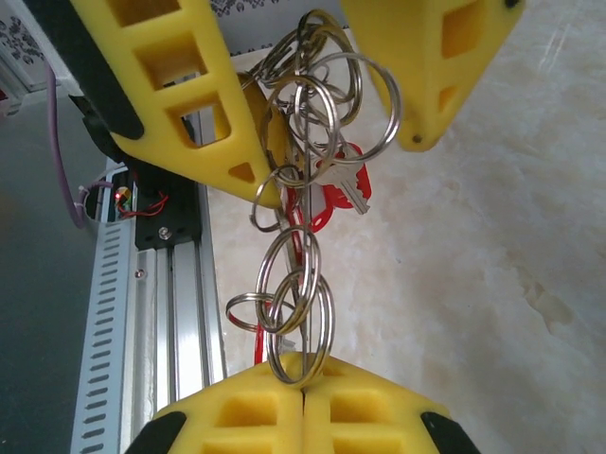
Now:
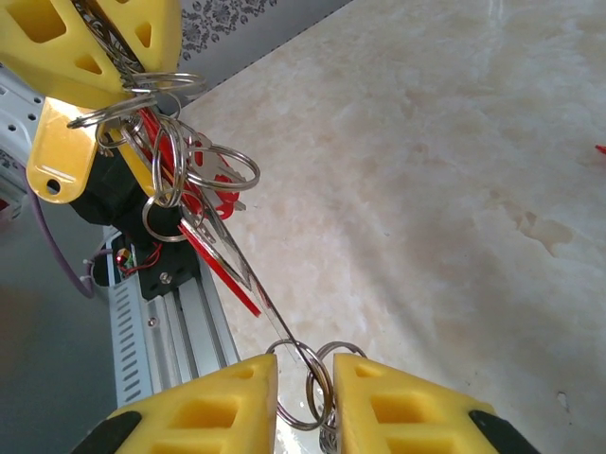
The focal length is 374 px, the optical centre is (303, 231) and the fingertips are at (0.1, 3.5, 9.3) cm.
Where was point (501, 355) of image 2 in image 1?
[478, 411]
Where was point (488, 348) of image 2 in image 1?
[467, 401]
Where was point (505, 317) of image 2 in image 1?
[490, 377]
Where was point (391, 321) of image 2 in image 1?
[382, 346]
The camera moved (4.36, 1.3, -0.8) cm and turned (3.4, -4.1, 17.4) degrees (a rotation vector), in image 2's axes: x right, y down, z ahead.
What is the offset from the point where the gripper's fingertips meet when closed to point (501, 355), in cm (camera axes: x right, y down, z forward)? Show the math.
In image 1: (478, 411)
Lens distortion: small
With the camera's turn undone = (478, 411) rotated by (-3.4, 4.1, -17.4) degrees = (570, 377)
Disparity in x = 570 − 501 = 69 px
Pixels from centre = 570 − 303 = 267 px
Depth = (focal length × move right − pixels from centre × move ahead) / disparity = (374 × 4.36 − 267 × (-0.8)) / 69 = (1630.64 − (-213.6)) / 69 = 1844.24 / 69 = 26.7 cm
Right of the camera ≈ 14.3 cm
Down from the camera ≈ 9.0 cm
From the fingertips = (right, down, depth) − fingertips = (14.3, 9.0, 26.7) − (0.1, 3.5, 9.3) = (14.2, 5.5, 17.4) cm
Between the fingers? no
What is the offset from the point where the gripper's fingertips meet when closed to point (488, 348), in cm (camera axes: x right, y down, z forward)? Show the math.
In image 1: (467, 401)
Lens distortion: small
With the camera's turn undone = (467, 401) rotated by (-3.4, 4.1, -17.4) degrees = (555, 370)
Disparity in x = 555 − 488 = 67 px
Pixels from centre = 555 − 303 = 252 px
Depth = (focal length × move right − pixels from centre × move ahead) / disparity = (374 × 4.36 − 252 × (-0.8)) / 67 = (1630.64 − (-201.6)) / 67 = 1832.24 / 67 = 27.3 cm
Right of the camera ≈ 13.7 cm
Down from the camera ≈ 8.7 cm
From the fingertips = (right, down, depth) − fingertips = (13.7, 8.7, 27.3) − (0.1, 3.5, 9.3) = (13.6, 5.2, 18.0) cm
Between the fingers? no
